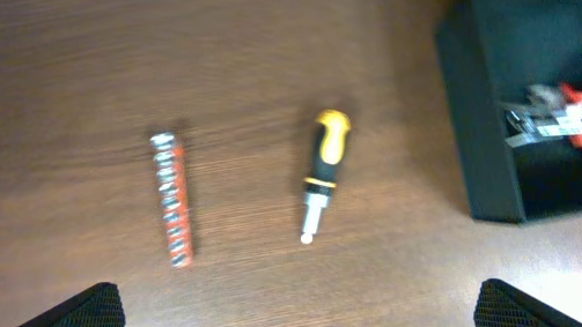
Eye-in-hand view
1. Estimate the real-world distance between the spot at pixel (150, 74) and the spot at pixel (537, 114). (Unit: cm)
Just about 36.6 centimeters.
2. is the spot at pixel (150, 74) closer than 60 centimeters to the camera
Yes
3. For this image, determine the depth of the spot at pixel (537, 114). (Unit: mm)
About 333 millimeters from the camera.
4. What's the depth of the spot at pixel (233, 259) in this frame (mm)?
Its depth is about 346 millimeters.
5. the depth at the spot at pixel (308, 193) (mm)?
Estimated at 328 millimeters.
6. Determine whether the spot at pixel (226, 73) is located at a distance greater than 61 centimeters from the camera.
No
